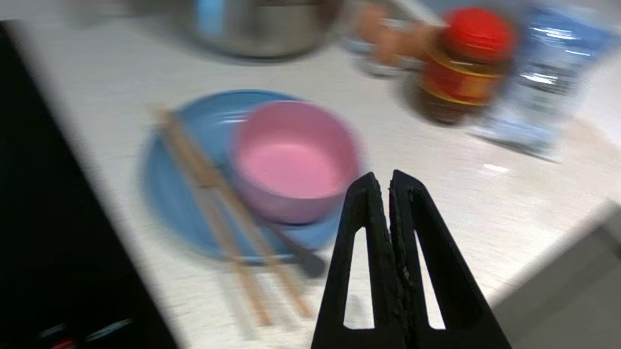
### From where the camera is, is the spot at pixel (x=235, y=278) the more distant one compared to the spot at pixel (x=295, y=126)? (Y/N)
N

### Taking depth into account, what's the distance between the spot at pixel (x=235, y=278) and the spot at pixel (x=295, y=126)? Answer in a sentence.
From the spot at pixel (x=235, y=278) to the spot at pixel (x=295, y=126) it is 154 mm.

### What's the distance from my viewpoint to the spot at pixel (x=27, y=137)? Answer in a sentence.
The camera is separated from the spot at pixel (x=27, y=137) by 455 mm.

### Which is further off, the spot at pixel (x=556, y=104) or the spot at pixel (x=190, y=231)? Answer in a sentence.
Seen from the camera, of the spot at pixel (x=556, y=104) and the spot at pixel (x=190, y=231) the further one is the spot at pixel (x=556, y=104).

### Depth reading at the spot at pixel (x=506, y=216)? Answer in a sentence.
The camera is separated from the spot at pixel (x=506, y=216) by 450 mm.

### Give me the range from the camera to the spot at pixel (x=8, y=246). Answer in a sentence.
In this image, the depth of the spot at pixel (x=8, y=246) is roughly 380 mm.

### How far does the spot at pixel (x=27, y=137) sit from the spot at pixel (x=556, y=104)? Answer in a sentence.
The straight-line distance between the spot at pixel (x=556, y=104) and the spot at pixel (x=27, y=137) is 530 mm.

